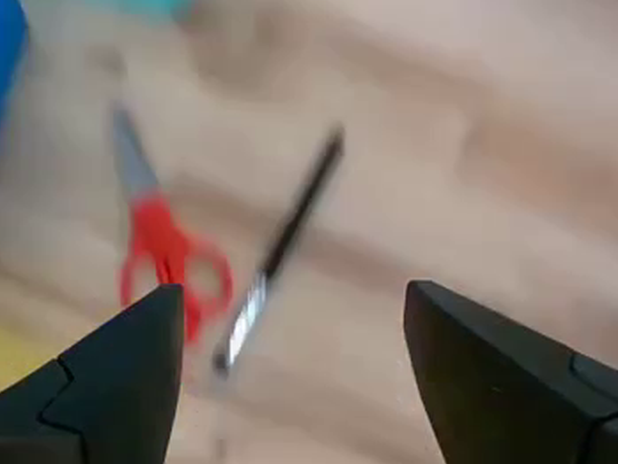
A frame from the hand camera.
Q1. I want to know how far the thin black brush @ (x=282, y=247) is from the camera.
A1. 0.288 m.

Q2. How much distance separates the camera from point (x=324, y=275)?
A2. 0.291 m.

Q3. I need to know: is point (x=563, y=197) over 0.2 m from the camera?
A3. Yes.

Q4. Estimate the distance from the camera to point (x=231, y=199).
A4. 0.288 m.

Q5. How far away does point (x=257, y=422) sit from the point where this was shot?
A5. 0.290 m.

Q6. How far is point (x=617, y=360) from me, looking through this camera?
A6. 0.299 m.

Q7. Give me the range from the camera to point (x=206, y=381).
A7. 0.288 m.

